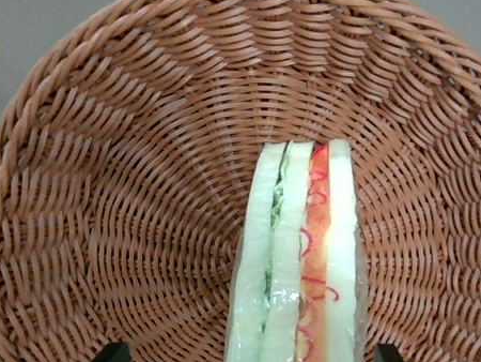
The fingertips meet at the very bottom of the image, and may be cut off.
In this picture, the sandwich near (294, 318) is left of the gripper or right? Right, as far as I can tell.
